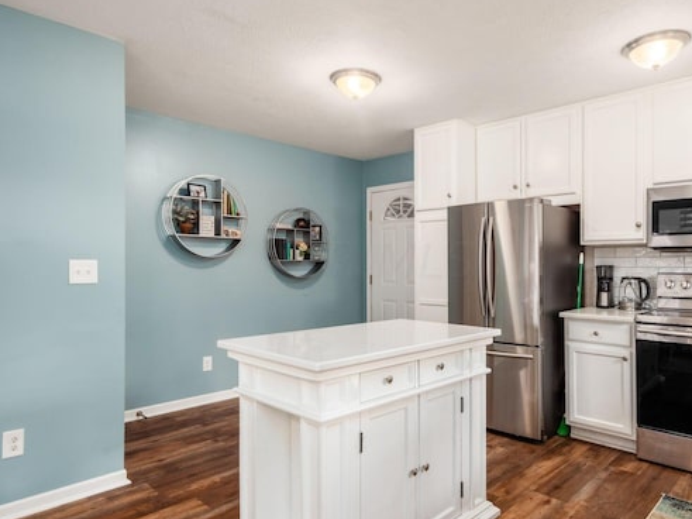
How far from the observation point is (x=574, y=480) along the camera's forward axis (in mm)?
2674

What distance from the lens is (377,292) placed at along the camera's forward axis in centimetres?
551

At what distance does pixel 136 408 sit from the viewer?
13.1 feet

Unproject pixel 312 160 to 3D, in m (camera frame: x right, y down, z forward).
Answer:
(-0.34, -1.04, 5.18)

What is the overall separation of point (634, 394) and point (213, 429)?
2.90 metres

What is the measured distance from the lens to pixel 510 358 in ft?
11.0

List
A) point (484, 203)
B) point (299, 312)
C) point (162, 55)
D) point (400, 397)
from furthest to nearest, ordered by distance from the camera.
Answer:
point (299, 312) > point (484, 203) > point (162, 55) > point (400, 397)

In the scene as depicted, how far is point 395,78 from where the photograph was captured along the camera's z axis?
316 centimetres

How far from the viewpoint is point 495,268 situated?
3.40m

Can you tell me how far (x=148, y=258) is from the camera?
13.2ft

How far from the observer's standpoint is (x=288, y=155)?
498cm

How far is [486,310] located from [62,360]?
2569mm

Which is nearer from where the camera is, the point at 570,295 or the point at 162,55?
the point at 162,55

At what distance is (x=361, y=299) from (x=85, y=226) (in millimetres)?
3389

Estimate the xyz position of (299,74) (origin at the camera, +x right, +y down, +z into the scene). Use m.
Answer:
(-0.29, -1.17, 3.13)

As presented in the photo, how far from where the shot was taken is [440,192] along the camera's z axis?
404 cm

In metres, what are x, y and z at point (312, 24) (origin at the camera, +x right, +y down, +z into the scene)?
(-0.16, -1.18, 2.50)

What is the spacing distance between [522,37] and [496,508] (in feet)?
7.84

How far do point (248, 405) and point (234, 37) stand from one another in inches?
75.0

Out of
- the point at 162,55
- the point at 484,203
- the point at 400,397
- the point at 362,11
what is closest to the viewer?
the point at 400,397

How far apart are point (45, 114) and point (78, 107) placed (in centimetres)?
16

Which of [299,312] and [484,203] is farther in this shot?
[299,312]

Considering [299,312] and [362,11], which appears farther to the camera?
[299,312]
